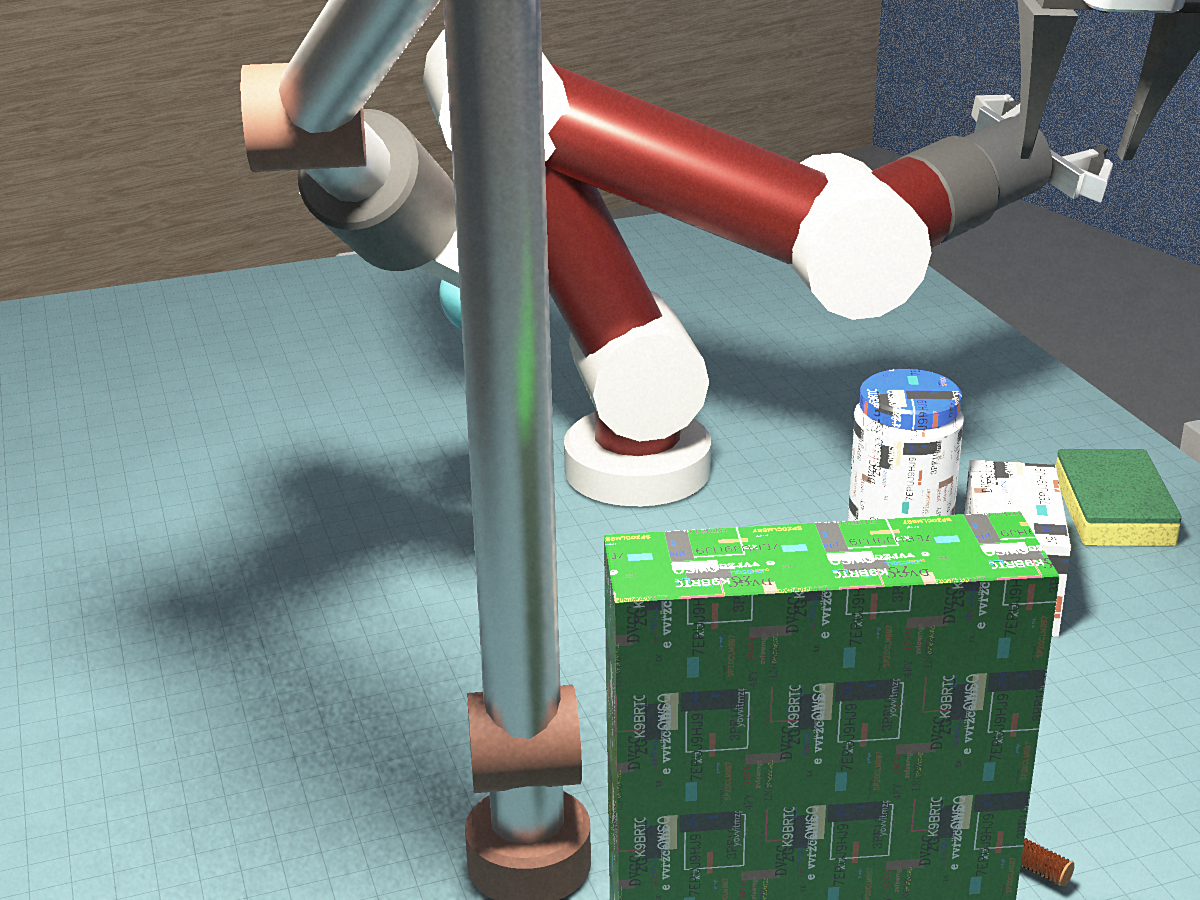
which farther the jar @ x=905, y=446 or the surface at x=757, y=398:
surface at x=757, y=398
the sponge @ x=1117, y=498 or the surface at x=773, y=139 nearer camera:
sponge @ x=1117, y=498
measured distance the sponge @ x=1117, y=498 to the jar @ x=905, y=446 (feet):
0.7
